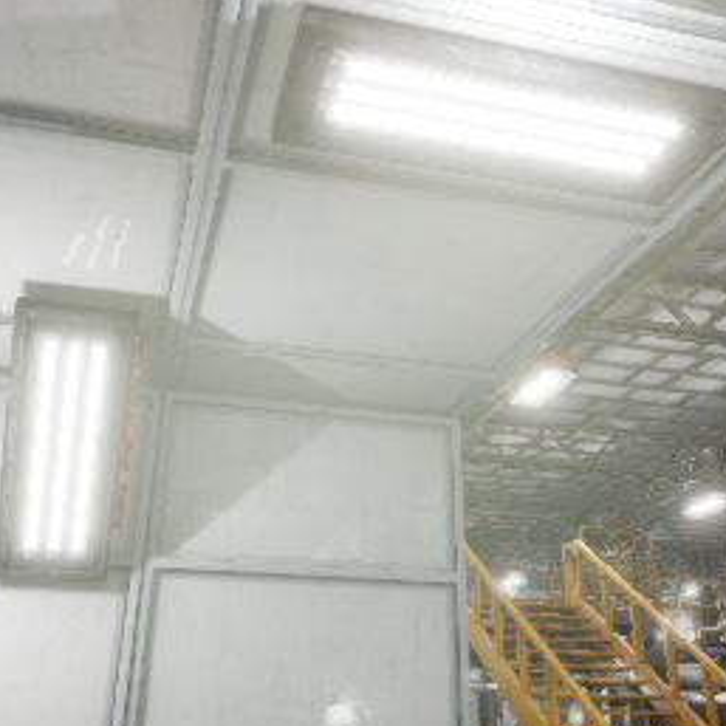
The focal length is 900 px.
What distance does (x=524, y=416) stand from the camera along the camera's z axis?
848 inches

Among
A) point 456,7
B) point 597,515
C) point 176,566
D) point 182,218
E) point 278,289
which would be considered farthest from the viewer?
point 597,515

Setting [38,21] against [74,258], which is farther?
[74,258]

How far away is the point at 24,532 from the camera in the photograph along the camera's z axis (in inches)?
200

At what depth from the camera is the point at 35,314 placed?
4528 millimetres

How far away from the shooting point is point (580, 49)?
2922 millimetres

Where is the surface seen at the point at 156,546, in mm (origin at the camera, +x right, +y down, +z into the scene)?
(-1220, 1065, 5497)

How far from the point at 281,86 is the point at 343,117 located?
0.24 metres

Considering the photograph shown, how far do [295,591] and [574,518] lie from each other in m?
26.8

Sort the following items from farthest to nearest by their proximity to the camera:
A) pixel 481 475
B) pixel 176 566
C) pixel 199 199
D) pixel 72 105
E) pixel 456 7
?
pixel 481 475 → pixel 176 566 → pixel 199 199 → pixel 72 105 → pixel 456 7

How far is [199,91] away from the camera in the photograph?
3.16 meters

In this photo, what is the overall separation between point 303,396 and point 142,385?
1045mm

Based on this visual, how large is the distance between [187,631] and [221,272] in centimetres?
222

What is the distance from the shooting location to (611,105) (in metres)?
3.04

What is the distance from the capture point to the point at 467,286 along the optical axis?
4540 millimetres

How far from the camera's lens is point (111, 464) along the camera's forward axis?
5040 mm

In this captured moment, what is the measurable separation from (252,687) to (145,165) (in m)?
3.19

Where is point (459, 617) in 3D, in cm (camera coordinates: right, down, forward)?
(60, 155, 576)

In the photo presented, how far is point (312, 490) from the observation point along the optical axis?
5.86 m

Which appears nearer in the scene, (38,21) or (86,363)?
(38,21)

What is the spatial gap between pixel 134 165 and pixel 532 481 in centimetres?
2446

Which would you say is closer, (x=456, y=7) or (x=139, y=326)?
(x=456, y=7)

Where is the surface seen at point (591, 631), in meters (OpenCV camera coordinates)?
(3.46, 3.98, 13.95)
